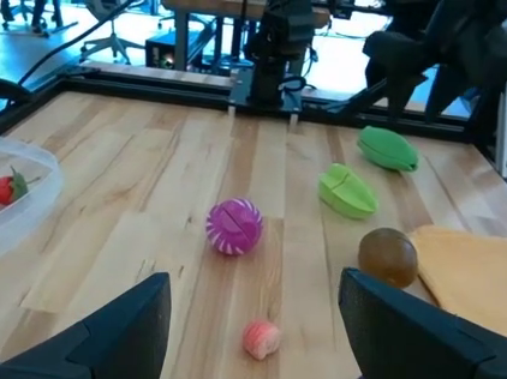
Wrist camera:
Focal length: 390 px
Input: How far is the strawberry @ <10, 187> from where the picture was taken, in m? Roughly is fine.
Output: approximately 0.40 m
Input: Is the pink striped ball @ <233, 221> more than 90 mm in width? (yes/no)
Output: no
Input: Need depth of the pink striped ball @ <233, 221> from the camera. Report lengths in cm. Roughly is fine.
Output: approximately 36 cm
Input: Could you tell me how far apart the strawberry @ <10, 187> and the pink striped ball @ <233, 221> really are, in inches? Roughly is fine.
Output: approximately 9 in
